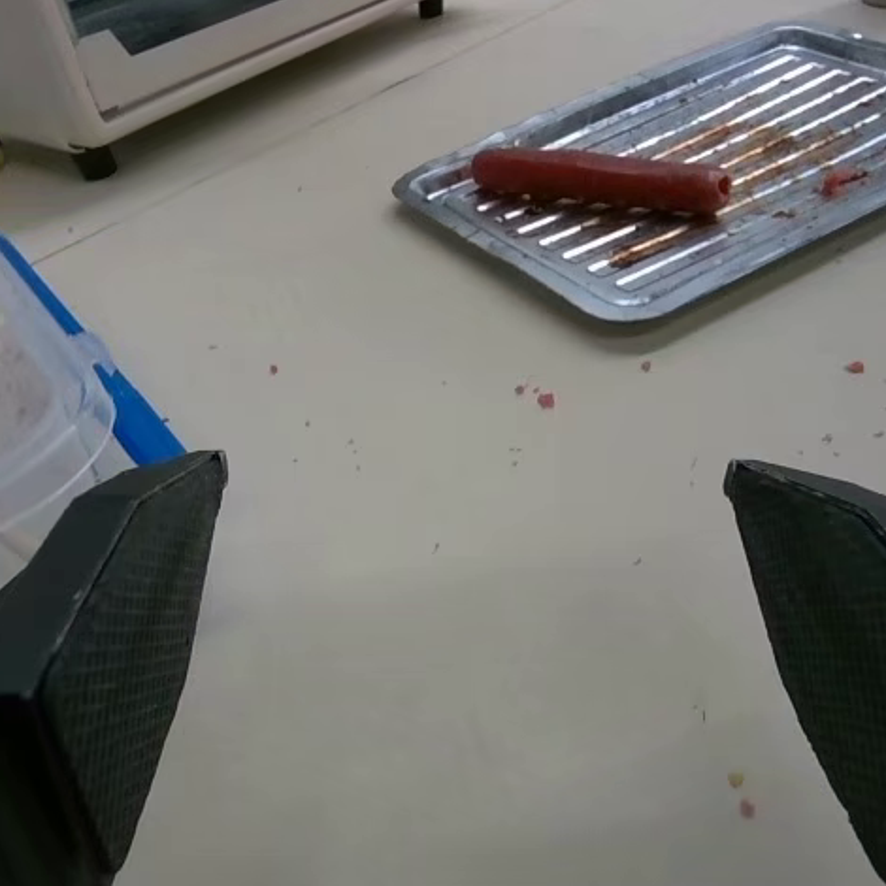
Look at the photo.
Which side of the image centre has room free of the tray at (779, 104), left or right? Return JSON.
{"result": "left"}
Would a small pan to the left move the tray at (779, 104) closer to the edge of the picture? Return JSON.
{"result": "yes"}
